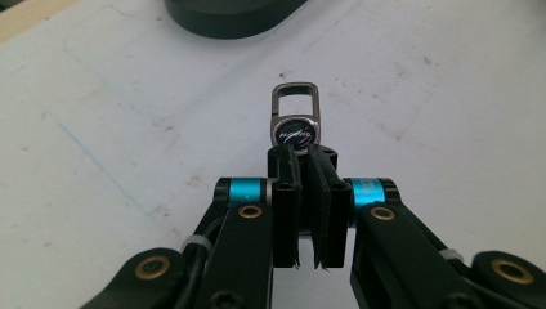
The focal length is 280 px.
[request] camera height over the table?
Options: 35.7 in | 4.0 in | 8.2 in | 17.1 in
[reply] 8.2 in
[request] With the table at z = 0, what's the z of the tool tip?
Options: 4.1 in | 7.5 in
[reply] 4.1 in
